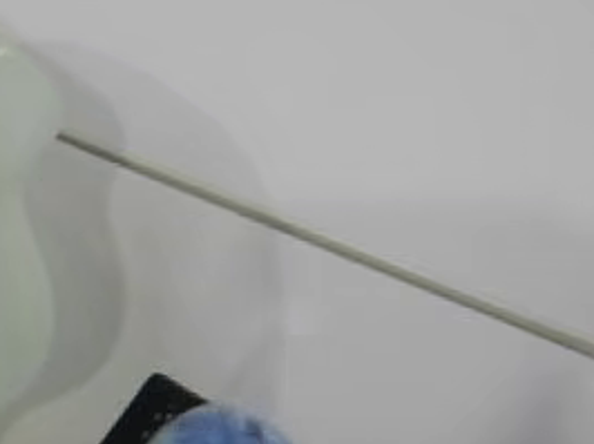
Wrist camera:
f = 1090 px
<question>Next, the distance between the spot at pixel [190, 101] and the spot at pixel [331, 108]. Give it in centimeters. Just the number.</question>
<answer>4.4</answer>
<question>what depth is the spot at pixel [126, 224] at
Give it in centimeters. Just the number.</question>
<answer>31.2</answer>
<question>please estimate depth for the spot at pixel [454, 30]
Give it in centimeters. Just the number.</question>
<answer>34.3</answer>
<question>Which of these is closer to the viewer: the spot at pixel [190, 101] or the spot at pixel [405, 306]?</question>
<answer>spot at pixel [405, 306]</answer>
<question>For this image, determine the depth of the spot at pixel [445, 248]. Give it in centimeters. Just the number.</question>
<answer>29.5</answer>
